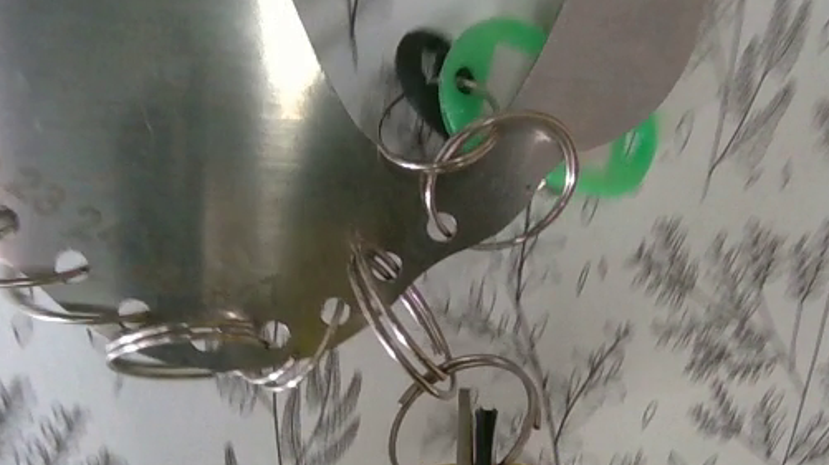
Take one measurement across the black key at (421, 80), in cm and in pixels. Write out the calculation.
Physical size ~ 1.4 cm
Edge pixels: (421, 117), (423, 28)
Size in pixels = sqrt((423 - 421)**2 + (117 - 28)**2) = 89 px
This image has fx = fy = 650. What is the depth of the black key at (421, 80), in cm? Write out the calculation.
Distance from the camera = focal length * physical size / size in pixels = 650 * 1.4 / 89 = 10.2 cm
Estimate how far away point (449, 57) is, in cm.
10.6
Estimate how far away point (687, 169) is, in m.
0.13
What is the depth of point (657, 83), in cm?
11.8
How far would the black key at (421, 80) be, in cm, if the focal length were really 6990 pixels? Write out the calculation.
Distance from the camera = focal length * physical size / size in pixels = 6990 * 1.4 / 89 = 110.0 cm
